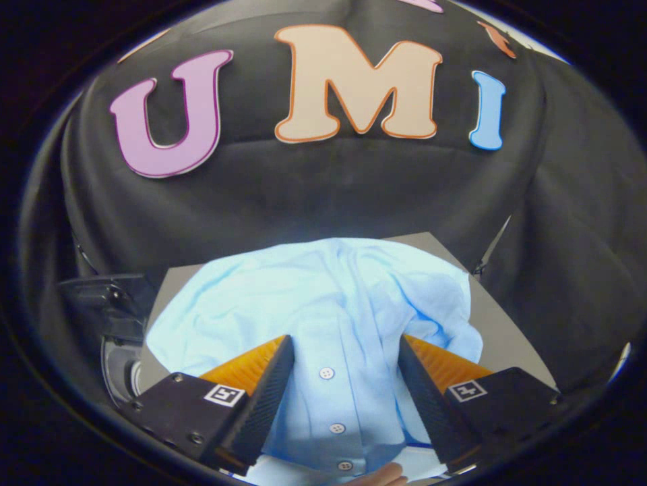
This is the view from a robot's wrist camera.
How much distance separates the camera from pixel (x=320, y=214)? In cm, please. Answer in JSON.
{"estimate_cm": 48.9}
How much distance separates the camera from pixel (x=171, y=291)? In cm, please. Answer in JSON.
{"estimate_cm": 21.5}
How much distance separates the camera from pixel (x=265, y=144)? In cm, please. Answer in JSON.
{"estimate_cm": 36.0}
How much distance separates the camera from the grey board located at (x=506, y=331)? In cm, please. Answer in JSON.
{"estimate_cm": 14.1}
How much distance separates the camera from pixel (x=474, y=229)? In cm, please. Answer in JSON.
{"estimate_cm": 59.3}
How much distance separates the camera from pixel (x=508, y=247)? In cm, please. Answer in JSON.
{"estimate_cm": 69.5}
